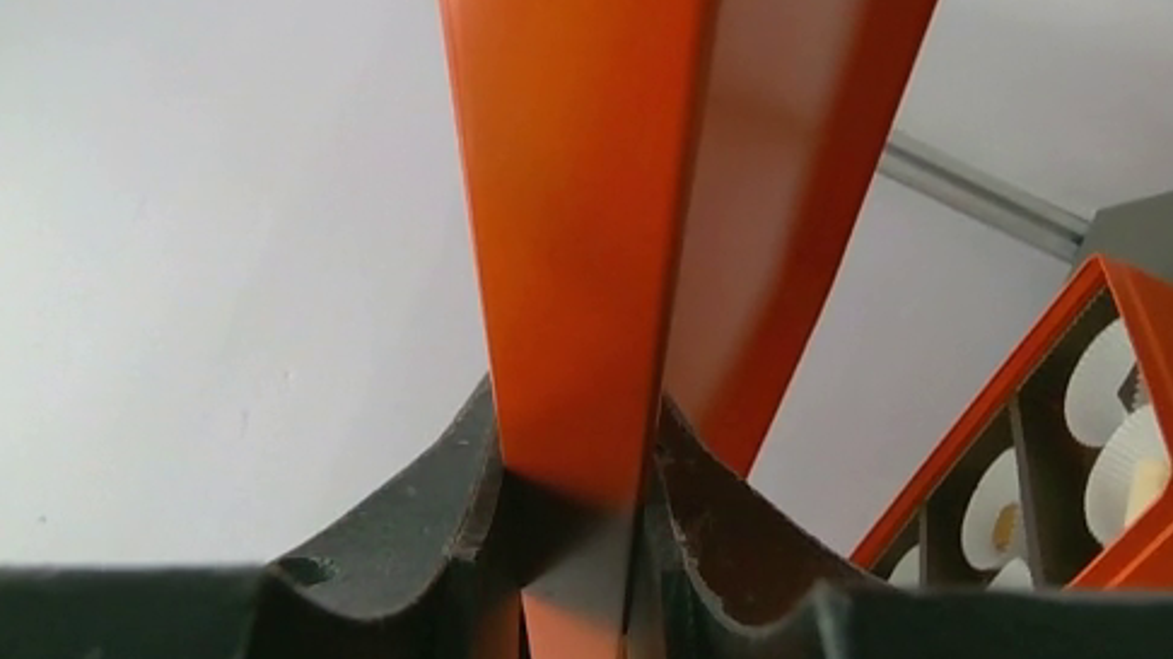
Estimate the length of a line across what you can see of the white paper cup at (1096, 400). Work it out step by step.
Real span: about 6.9 cm
Endpoints: (1087, 446), (1111, 325)
Span in pixels = sqrt((1111 - 1087)^2 + (446 - 325)^2) = 123 px
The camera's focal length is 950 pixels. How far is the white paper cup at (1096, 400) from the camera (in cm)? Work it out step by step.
Distance from the camera = focal length * real span / span in pixels = 950 * 6.9 / 123 = 53.3 cm
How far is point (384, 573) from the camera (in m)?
0.073
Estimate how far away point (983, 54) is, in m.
0.559
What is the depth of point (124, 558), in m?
0.775
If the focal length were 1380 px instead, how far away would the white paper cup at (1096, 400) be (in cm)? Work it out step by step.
Distance from the camera = focal length * real span / span in pixels = 1380 * 6.9 / 123 = 77.4 cm
